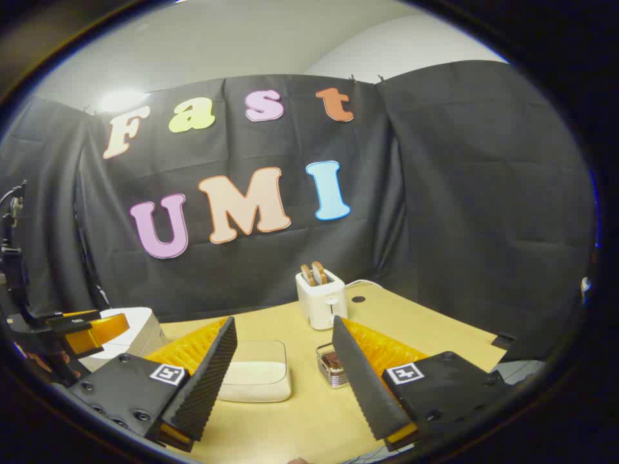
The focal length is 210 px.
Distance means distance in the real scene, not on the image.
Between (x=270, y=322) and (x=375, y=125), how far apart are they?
332 millimetres

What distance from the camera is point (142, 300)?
18.4 centimetres

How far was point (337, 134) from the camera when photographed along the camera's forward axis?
0.844 ft

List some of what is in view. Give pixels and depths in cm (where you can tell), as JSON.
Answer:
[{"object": "tray", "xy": [256, 374]}, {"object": "cooker", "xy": [134, 328]}, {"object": "toaster", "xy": [320, 298], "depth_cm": 14.8}, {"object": "holder", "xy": [331, 367], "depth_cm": 8.9}]

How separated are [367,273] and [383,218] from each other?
85mm

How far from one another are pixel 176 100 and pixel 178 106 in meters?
0.014

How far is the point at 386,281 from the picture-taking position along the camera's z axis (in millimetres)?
270

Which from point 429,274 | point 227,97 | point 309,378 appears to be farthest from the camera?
point 429,274

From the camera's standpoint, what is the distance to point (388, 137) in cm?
27.6

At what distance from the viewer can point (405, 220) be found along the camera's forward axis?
280mm

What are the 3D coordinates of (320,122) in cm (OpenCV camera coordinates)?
(1.9, -17.4, 25.1)

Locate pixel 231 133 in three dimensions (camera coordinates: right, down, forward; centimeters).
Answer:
(-9.2, -13.7, 21.2)

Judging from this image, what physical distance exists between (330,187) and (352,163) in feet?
0.179

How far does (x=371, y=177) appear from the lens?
0.262 m

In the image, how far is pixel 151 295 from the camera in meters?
0.188

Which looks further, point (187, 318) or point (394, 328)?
point (187, 318)

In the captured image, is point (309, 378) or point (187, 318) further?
point (187, 318)

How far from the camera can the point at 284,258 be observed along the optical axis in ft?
0.769
